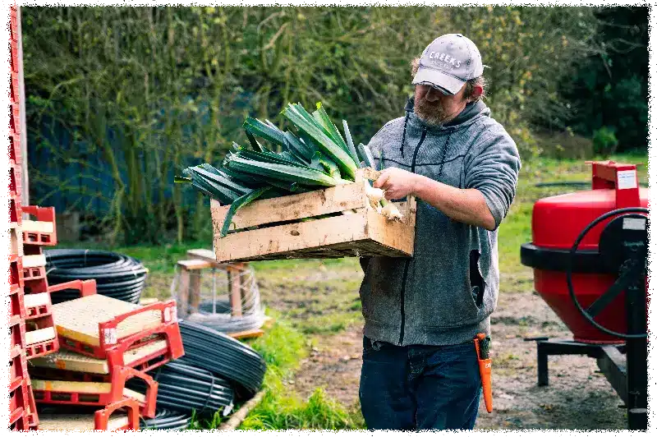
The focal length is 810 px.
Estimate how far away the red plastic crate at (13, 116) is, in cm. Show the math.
Endpoints: (13, 103), (13, 132)
Real size ≈ 12.8 cm
Size in pixels = 132 - 103 = 29 px
Depth = focal length × real size / size in pixels = 810 × 12.8 / 29 = 357.5 cm
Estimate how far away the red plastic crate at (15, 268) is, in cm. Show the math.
Endpoints: (15, 254), (15, 287)
Real size ≈ 14.7 cm
Size in pixels = 287 - 254 = 33 px
Depth = focal length × real size / size in pixels = 810 × 14.7 / 33 = 360.8 cm
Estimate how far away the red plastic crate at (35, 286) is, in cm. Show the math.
Endpoints: (23, 287), (47, 284)
Real size ≈ 12.0 cm
Size in pixels = √((47 - 23)² + (287 - 284)²) = 24 px
Depth = focal length × real size / size in pixels = 810 × 12.0 / 24 = 405.0 cm
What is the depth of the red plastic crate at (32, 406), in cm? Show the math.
Endpoints: (30, 385), (34, 433)
Real size ≈ 23.2 cm
Size in pixels = √((34 - 30)² + (433 - 385)²) = 48 px
Depth = focal length × real size / size in pixels = 810 × 23.2 / 48 = 391.5 cm
